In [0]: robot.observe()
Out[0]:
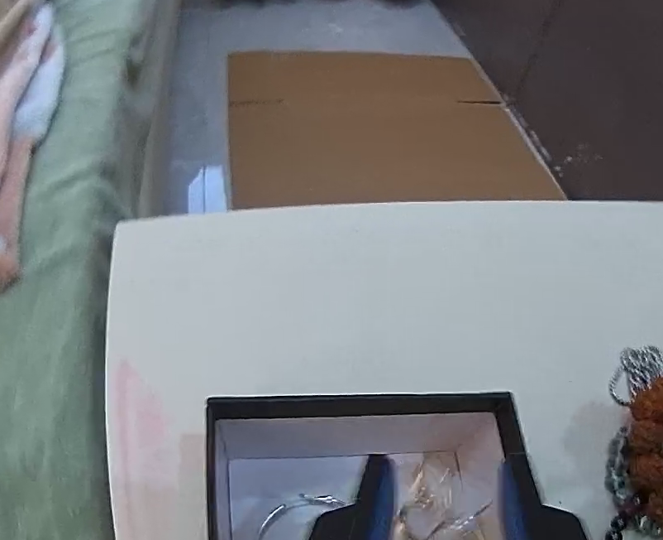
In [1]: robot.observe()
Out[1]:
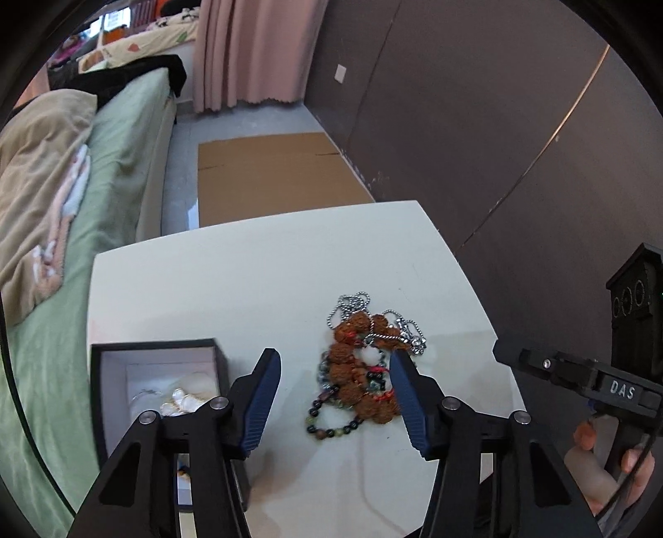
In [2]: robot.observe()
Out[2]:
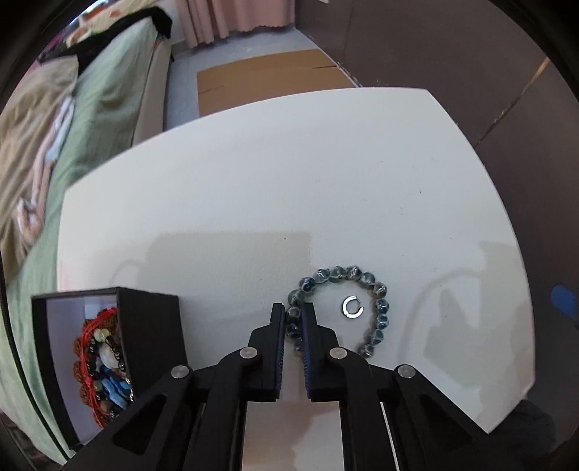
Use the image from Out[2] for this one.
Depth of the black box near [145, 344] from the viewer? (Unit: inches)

3.2 in

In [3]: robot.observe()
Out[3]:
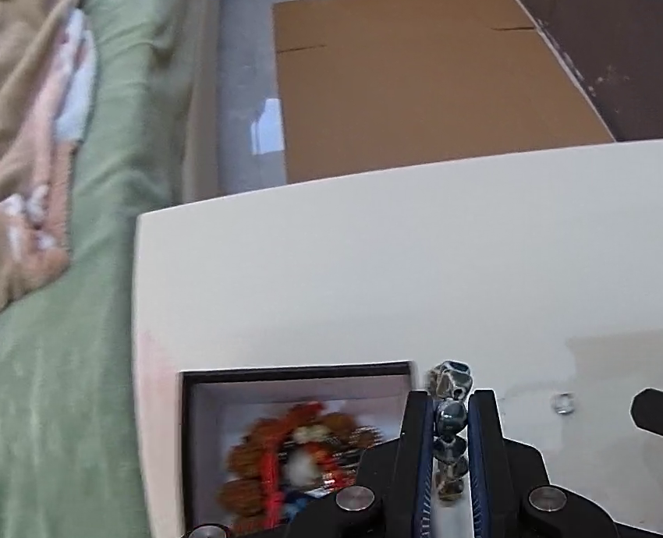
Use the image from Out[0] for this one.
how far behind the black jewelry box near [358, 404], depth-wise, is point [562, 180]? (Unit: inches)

34.3 in

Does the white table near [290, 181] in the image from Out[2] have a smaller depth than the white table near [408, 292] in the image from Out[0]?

yes

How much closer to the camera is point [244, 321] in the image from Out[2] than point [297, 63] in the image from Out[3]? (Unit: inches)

36.5 in

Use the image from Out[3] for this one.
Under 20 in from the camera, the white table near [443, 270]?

yes

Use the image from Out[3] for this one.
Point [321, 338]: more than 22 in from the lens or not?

no

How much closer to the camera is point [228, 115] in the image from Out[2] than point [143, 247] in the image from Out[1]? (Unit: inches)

2.4 in

